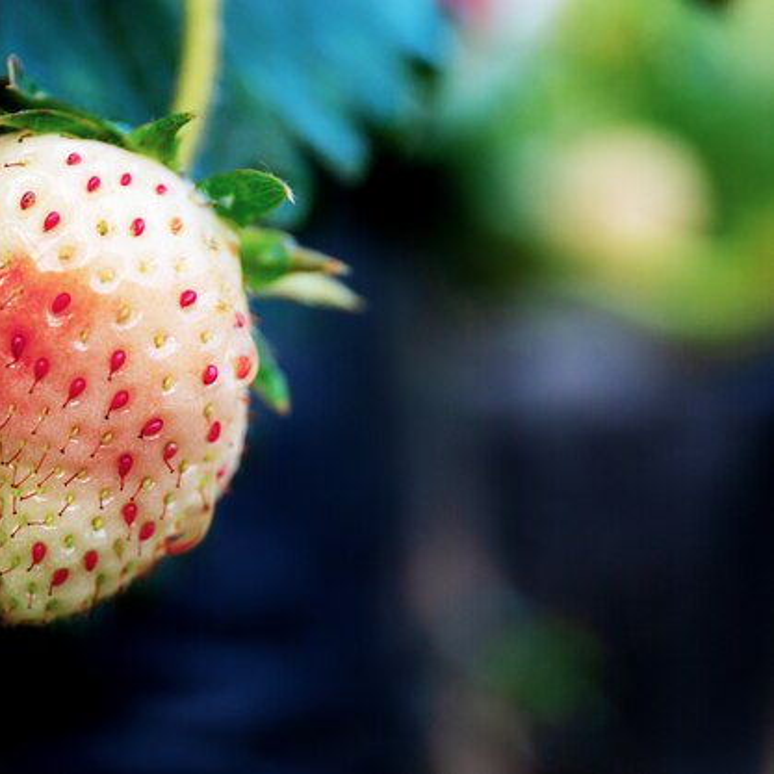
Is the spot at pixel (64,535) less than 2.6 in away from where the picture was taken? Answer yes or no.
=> No.
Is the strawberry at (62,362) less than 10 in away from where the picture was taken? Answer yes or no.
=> Yes.
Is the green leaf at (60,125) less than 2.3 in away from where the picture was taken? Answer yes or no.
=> No.
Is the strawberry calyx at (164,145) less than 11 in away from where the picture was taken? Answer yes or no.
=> Yes.
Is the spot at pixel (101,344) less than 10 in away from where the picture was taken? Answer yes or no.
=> Yes.
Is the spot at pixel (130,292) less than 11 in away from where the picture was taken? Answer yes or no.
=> Yes.
